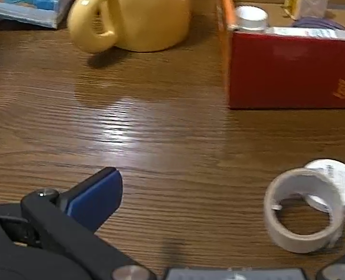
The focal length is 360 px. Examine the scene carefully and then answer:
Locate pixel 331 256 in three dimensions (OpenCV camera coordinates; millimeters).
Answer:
(89, 71, 188)

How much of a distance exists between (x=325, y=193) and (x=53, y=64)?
0.901ft

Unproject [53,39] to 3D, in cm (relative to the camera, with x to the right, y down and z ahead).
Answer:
(-13.6, -10.6, 37.7)

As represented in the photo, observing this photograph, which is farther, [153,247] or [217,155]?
[217,155]

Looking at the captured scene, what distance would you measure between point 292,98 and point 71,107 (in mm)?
182

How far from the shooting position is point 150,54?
34.8 centimetres

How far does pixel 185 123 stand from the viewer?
0.277 meters

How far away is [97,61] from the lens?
1.121 feet

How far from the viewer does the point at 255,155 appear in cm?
25.0

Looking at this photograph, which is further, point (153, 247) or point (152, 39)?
point (152, 39)

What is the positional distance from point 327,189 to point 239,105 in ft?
0.370

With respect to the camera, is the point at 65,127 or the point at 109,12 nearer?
the point at 65,127

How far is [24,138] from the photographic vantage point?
0.267 metres

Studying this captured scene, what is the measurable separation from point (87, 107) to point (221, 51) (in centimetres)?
13.8

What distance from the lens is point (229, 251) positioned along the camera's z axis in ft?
0.651

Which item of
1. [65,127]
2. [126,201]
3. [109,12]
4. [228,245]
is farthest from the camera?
[109,12]

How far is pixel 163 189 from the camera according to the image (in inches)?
9.17

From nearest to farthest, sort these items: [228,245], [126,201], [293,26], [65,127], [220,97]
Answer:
[228,245]
[126,201]
[65,127]
[220,97]
[293,26]

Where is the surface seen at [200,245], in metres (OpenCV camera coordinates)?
(0.015, 0.061, 0.203)

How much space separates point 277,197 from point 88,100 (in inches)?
7.02

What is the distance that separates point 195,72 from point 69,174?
151mm

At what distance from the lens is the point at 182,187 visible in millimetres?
233

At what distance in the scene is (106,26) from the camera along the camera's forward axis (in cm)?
34.8
